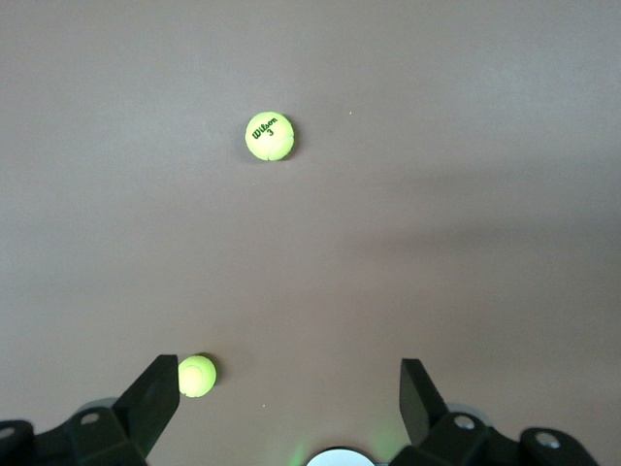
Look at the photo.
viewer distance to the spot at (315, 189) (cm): 59.0
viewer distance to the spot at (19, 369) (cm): 69.6
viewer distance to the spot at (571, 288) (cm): 61.0
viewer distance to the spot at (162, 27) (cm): 54.3
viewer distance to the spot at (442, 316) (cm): 63.2
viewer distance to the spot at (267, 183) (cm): 59.1
